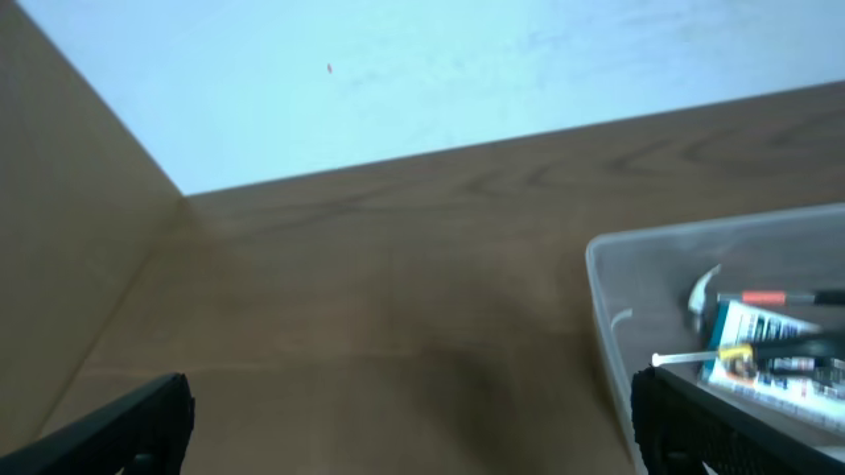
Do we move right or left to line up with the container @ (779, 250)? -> right
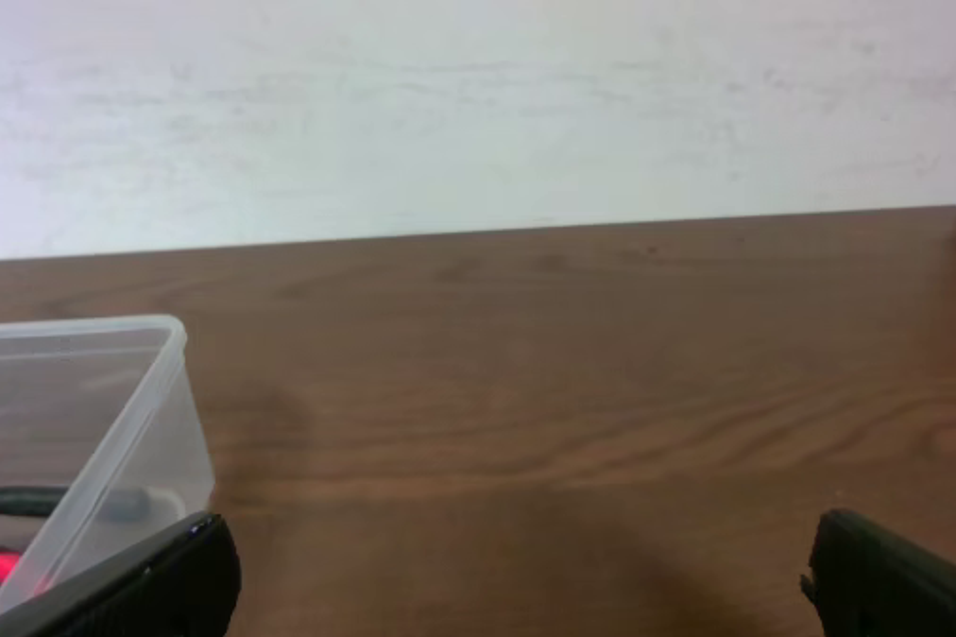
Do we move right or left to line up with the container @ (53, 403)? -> left
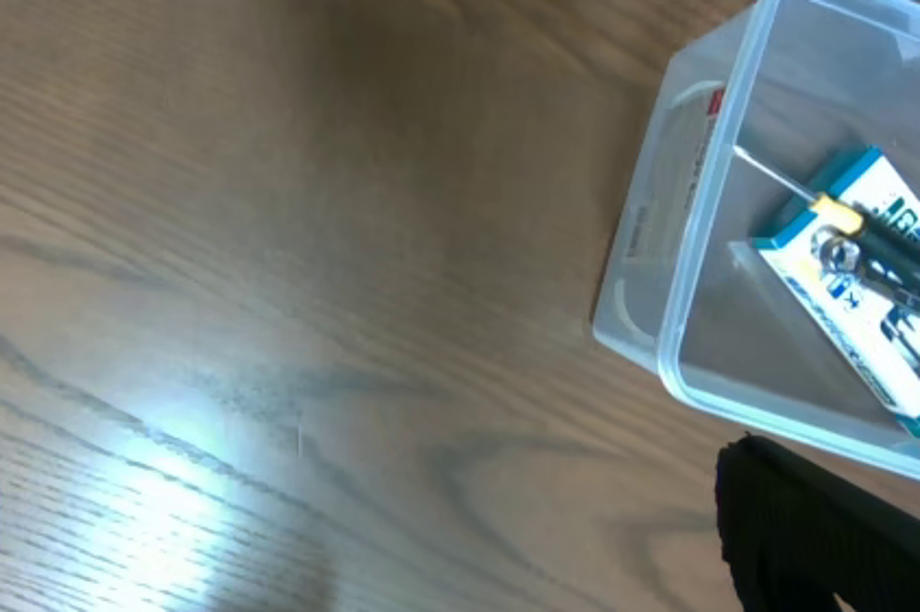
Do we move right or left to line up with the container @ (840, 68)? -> right
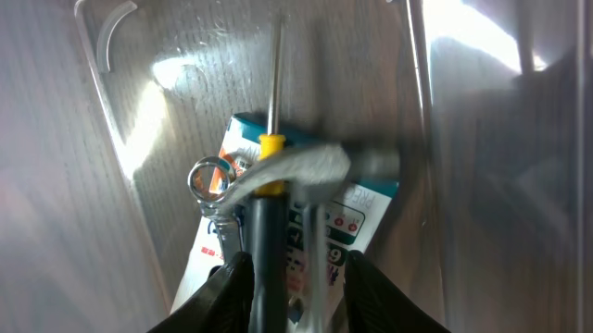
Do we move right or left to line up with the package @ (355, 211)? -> right
